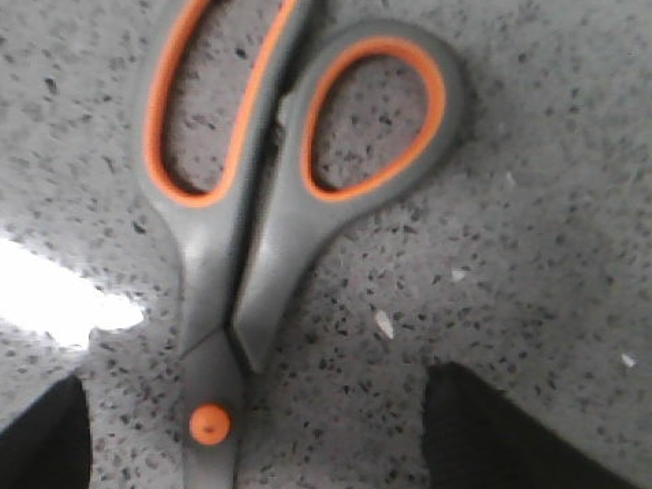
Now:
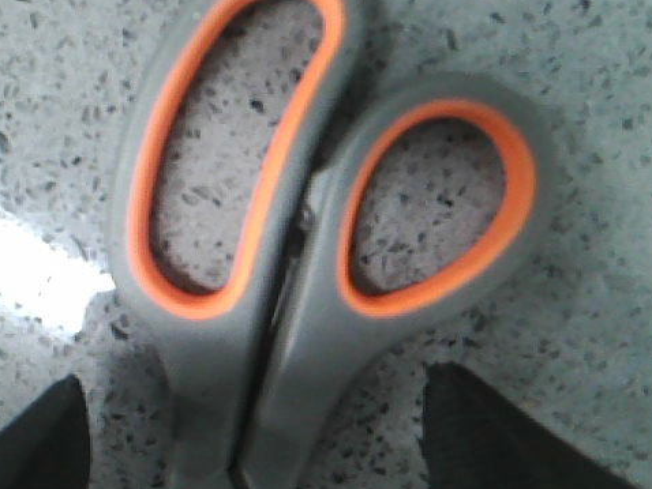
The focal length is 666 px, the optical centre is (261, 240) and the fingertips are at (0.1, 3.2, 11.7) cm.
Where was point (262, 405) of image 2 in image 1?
[247, 277]
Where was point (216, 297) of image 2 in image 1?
[211, 193]
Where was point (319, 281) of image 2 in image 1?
[288, 176]
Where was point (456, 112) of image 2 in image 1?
[389, 48]
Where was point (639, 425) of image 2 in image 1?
[546, 291]
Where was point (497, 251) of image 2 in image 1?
[421, 148]
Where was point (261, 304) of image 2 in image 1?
[244, 196]
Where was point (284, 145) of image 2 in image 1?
[258, 73]
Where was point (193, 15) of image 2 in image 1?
out of view
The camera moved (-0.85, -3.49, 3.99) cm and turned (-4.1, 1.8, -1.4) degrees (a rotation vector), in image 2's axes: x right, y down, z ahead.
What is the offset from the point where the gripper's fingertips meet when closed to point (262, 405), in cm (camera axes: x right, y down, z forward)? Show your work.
Match in image 1: (247, 277)
Lens distortion: small
With the camera's turn undone = (247, 277) rotated by (4.1, -1.8, 1.4) degrees = (226, 229)
Disparity in y = 229 - 405 = -176 px
Pixels from centre = 229 - 240 = -11 px
Depth = (focal length * move down - pixels from centre * move ahead) / disparity = (666 * (-3.49) - (-11) * 3.99) / (-176) = (-2324.34 - (-43.89)) / (-176) = -2280.45 / (-176) = 13.0 cm
Right of the camera = (x - centre x) * depth / focal length = (262 - 261) * 13.0 / 666 = 0.0 cm
Down from the camera = (y - centre y) * depth / focal length = (405 - 240) * 13.0 / 666 = 3.2 cm
Offset = (right, down, depth) - fingertips = (0.0, 3.2, 13.0) - (0.1, 3.2, 11.7) = (-0.1, 0.0, 1.3) cm
Would closing now pinch that exact spot? maybe
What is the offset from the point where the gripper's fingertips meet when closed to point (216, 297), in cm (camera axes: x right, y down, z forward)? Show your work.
Match in image 1: (211, 193)
Lens distortion: small
With the camera's turn undone = (211, 193) rotated by (4.1, -1.8, 1.4) degrees = (191, 143)
Disparity in y = 143 - 297 = -154 px
Pixels from centre = 143 - 240 = -97 px
Depth = (focal length * move down - pixels from centre * move ahead) / disparity = (666 * (-3.49) - (-97) * 3.99) / (-154) = (-2324.34 - (-387.03)) / (-154) = -1937.31 / (-154) = 12.6 cm
Right of the camera = (x - centre x) * depth / focal length = (216 - 261) * 12.6 / 666 = -0.9 cm
Down from the camera = (y - centre y) * depth / focal length = (297 - 240) * 12.6 / 666 = 1.1 cm
Offset = (right, down, depth) - fingertips = (-0.9, 1.1, 12.6) - (0.1, 3.2, 11.7) = (-1.0, -2.1, 0.9) cm
Would closing now pinch that exact spot? maybe
